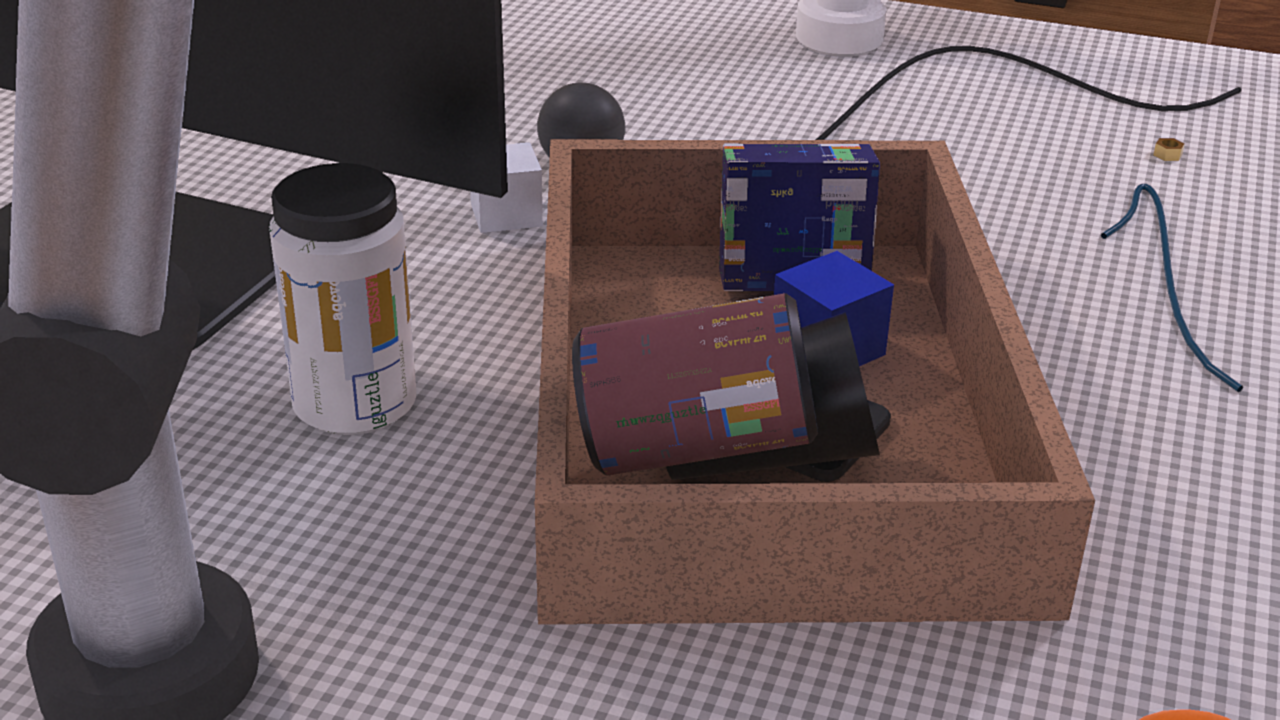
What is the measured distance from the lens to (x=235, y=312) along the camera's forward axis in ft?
3.301

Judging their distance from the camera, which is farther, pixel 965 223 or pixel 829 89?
pixel 829 89

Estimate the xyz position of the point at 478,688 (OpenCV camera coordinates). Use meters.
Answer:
(-0.075, 0.152, 0.747)

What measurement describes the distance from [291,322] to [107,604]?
228 millimetres

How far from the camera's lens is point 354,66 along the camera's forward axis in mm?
901

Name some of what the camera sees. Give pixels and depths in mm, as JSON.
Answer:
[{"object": "block", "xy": [518, 198], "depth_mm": 1098}, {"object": "box", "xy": [794, 208], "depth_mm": 1007}]

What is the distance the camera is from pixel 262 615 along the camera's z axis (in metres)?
0.785

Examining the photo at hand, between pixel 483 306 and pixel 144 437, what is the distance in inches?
16.51

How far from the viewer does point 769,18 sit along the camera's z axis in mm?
1439

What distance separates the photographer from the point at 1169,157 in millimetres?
1212

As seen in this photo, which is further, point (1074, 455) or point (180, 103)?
point (1074, 455)

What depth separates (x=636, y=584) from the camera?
30.34 inches

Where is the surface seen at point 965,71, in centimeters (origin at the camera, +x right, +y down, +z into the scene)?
(27.2, -24.1, 134.8)

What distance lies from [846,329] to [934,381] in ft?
0.483

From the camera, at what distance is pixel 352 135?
927 mm

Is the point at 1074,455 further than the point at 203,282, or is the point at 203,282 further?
the point at 203,282

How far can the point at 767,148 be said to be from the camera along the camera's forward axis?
1.020 metres

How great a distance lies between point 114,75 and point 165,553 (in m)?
0.224
